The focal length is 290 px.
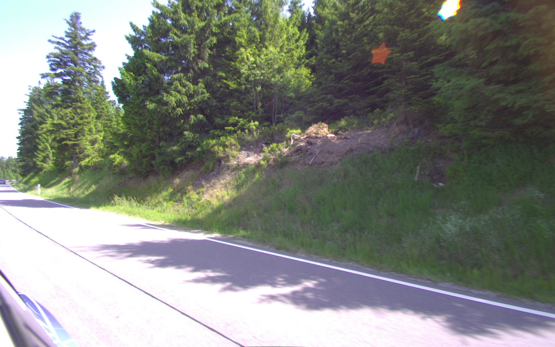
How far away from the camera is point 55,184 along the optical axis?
1497 inches

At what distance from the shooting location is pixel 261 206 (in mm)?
10520

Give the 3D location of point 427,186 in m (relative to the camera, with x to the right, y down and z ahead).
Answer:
(4.05, 0.35, 7.55)

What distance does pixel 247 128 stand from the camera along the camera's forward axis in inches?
615

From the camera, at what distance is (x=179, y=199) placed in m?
14.1

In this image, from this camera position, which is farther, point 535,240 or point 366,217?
point 366,217

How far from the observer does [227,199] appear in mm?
11884

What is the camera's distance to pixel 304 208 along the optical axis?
359 inches

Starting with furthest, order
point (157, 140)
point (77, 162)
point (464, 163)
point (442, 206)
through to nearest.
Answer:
point (77, 162) > point (157, 140) > point (464, 163) > point (442, 206)

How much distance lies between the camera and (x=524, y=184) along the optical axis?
602 cm

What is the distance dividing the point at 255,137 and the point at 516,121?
10790 mm

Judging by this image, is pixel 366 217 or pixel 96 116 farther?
pixel 96 116

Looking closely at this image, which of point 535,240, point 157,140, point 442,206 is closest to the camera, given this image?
point 535,240

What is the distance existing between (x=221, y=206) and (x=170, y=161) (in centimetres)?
711

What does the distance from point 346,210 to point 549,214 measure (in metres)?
4.21

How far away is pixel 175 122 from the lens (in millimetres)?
16513

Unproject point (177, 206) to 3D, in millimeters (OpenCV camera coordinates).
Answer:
(-4556, 1567, 13701)

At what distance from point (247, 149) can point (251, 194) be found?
144 inches

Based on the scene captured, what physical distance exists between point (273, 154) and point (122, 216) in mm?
7230

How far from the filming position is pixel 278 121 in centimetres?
1705

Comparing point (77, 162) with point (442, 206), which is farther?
point (77, 162)

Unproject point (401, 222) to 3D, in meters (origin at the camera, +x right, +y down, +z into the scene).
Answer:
(3.14, 1.18, 7.06)

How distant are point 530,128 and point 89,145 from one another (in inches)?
1714
